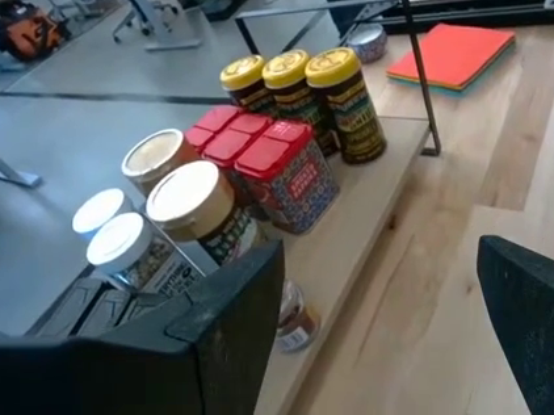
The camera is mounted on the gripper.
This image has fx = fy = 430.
Question: Which side of the tan-lidded jar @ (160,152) would you tap to send it away from the middle of the picture, left or right?
Answer: right

Question: Which way should the tan-lidded jar slide to reach the farther side edge of the photo, right or left?
Answer: right

